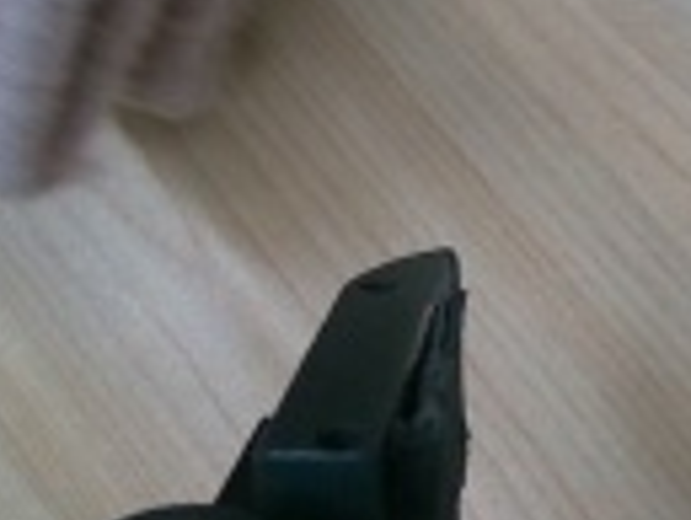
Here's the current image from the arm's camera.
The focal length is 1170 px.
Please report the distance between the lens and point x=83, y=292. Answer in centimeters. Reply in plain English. That's 17.6 cm.
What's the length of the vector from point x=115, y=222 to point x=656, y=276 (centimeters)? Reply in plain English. Close to 7.7 cm.
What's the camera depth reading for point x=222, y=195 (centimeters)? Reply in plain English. I'd say 17.1 cm.
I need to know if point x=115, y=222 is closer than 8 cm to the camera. No
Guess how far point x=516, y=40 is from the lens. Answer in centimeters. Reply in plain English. Depth: 16.0 cm.
